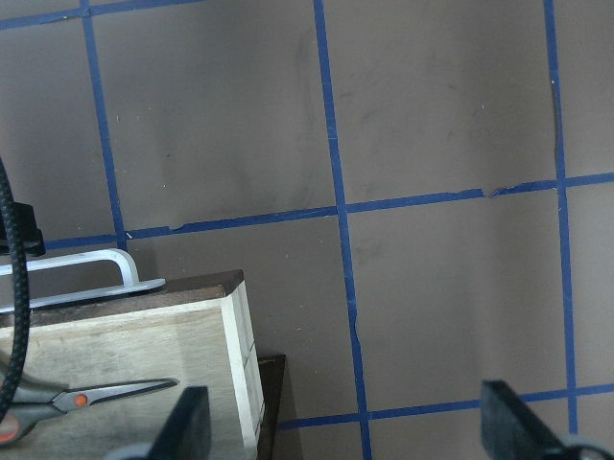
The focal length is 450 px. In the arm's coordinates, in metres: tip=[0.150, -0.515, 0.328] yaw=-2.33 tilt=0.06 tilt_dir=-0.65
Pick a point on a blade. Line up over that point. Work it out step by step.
Blade: at (71, 400)
Where the gripper would land: (324, 269)
Offset right in the image ≈ -0.213 m
Offset up in the image ≈ -0.088 m
Image right, in the arm's axes = (cos(yaw), sin(yaw)) = (cos(-2.33), sin(-2.33)) = (-0.688, -0.725)
Image up, in the arm's axes = (-sin(yaw), cos(yaw)) = (0.725, -0.688)
Move = offset right × image right + offset up × image up = -0.213 × (-0.688, -0.725) + (-0.088) × (0.725, -0.688) = (0.083, 0.215) m
Goal = tip + move = (0.150, -0.515) + (0.083, 0.215) = (0.233, -0.300) m
Length of the move = √(0.083² + 0.215²) = 0.230 m
Lined up before the move (within 0.02 m)? 0.230 ≥ 0.02, so no
